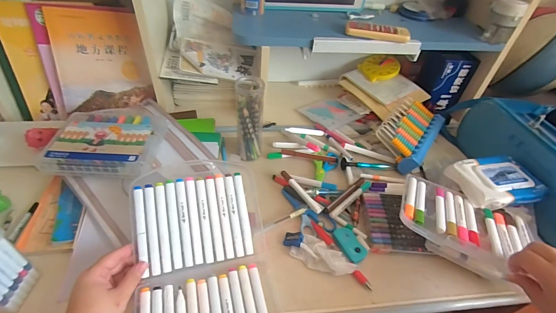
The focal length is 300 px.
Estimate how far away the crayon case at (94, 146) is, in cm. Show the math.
Opposite edges: (50, 140), (161, 143)
Physical size across the line of sight ≈ 20.7 cm
Apparent size = sqrt((161 - 50)^2 + (143 - 140)^2) = 111 px
Depth = focal length * physical size / apparent size = 300 * 20.7 / 111 = 55.9 cm
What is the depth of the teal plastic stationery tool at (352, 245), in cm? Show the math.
Opposite edges: (336, 228), (362, 261)
Physical size across the line of sight ≈ 7.1 cm
Apparent size = sqrt((362 - 336)^2 + (261 - 228)^2) = 42 px
Depth = focal length * physical size / apparent size = 300 * 7.1 / 42 = 50.7 cm
